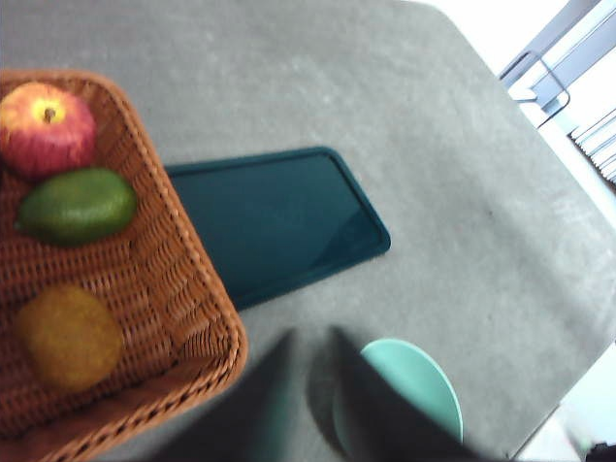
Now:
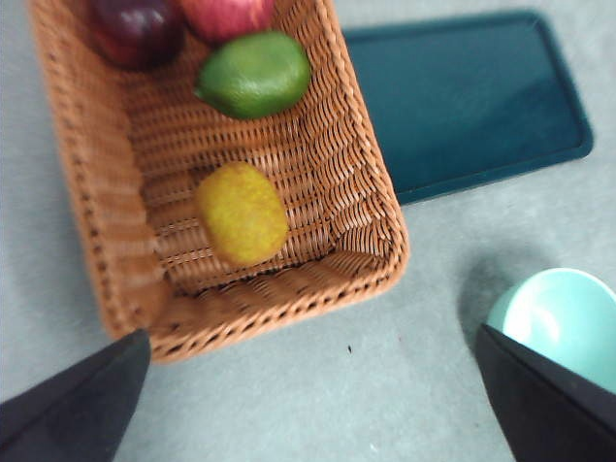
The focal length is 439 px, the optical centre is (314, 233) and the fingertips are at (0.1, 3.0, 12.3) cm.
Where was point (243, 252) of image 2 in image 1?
[71, 374]
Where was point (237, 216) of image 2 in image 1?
[63, 336]
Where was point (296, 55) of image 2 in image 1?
[119, 185]
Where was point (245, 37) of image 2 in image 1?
[67, 173]
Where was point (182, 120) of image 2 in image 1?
[0, 255]
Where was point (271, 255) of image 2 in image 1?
[105, 375]
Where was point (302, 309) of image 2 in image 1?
[141, 419]
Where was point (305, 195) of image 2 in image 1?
[141, 312]
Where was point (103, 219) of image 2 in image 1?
out of view
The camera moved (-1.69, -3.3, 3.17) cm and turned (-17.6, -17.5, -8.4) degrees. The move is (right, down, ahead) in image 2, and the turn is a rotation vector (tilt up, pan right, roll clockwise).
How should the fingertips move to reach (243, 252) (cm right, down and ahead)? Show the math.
In image 1: (71, 374)
Lens distortion: small
Corrected for the turn = (71, 374) rotated by (17.6, 17.5, 8.4) degrees = (225, 204)
Shift in y = 204 - 252 = -48 px
Pixels from centre = 204 - 233 = -29 px
Depth = (focal length * move down - pixels from centre * move ahead) / shift = (439 * (-3.3) - (-29) * 3.17) / (-48) = (-1448.7 - (-91.93)) / (-48) = -1356.77 / (-48) = 28.3 cm
Right of the camera = (x - centre x) * depth / focal length = (243 - 314) * 28.3 / 439 = -4.6 cm
Down from the camera = (y - centre y) * depth / focal length = (252 - 233) * 28.3 / 439 = 1.2 cm
From the fingertips = (right, down, depth) - fingertips = (-4.6, 1.2, 28.3) - (0.1, 3.0, 12.3) = (-4.7, -1.8, 16.0) cm
Is that point where the fingertips would close? no
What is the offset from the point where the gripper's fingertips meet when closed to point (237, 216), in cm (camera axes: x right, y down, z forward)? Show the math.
In image 1: (63, 336)
Lens distortion: small
Corrected for the turn = (63, 336) rotated by (17.6, 17.5, 8.4) degrees = (220, 171)
Shift in y = 171 - 216 = -45 px
Pixels from centre = 171 - 233 = -62 px
Depth = (focal length * move down - pixels from centre * move ahead) / shift = (439 * (-3.3) - (-62) * 3.17) / (-45) = (-1448.7 - (-196.54)) / (-45) = -1252.16 / (-45) = 27.8 cm
Right of the camera = (x - centre x) * depth / focal length = (237 - 314) * 27.8 / 439 = -4.9 cm
Down from the camera = (y - centre y) * depth / focal length = (216 - 233) * 27.8 / 439 = -1.1 cm
From the fingertips = (right, down, depth) - fingertips = (-4.9, -1.1, 27.8) - (0.1, 3.0, 12.3) = (-5.0, -4.1, 15.5) cm
Is that point where the fingertips would close? no
